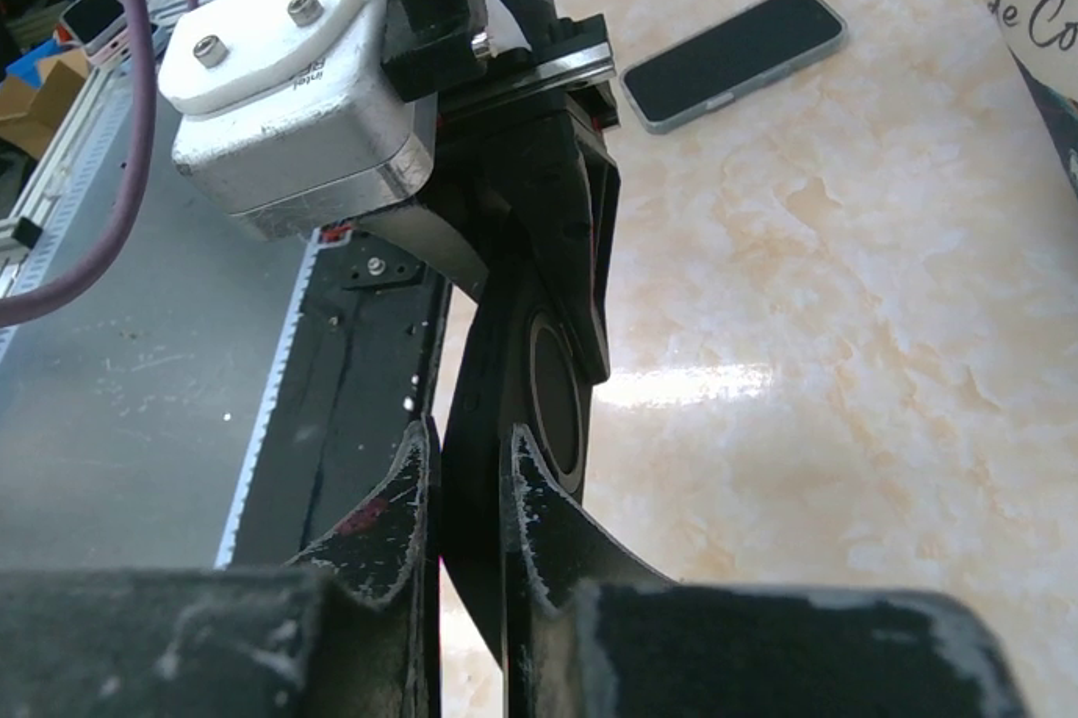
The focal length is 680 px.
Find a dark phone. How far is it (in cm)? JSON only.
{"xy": [789, 30], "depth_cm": 48.6}
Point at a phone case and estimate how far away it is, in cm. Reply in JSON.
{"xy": [826, 49], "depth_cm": 46.9}
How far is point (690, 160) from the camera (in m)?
0.474
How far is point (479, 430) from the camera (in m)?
0.152
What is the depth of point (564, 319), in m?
0.224
